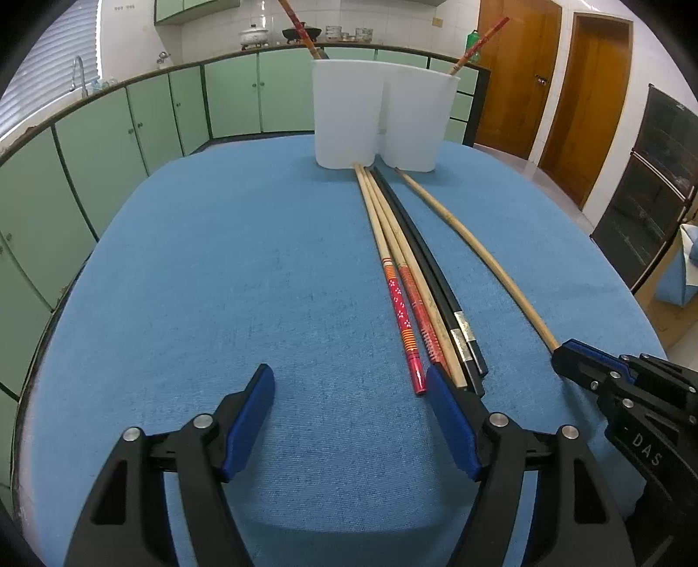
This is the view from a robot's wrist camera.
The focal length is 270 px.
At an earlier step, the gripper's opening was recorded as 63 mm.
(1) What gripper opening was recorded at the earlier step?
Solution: 63 mm.
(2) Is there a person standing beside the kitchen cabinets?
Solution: No, nobody is visible.
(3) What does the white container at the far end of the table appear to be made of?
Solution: The white container appears to be made of plastic.
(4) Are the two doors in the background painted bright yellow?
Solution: No, they are brown.
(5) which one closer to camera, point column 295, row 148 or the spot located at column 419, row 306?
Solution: The spot located at column 419, row 306.
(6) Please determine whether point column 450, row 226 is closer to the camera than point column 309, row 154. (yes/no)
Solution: Yes.
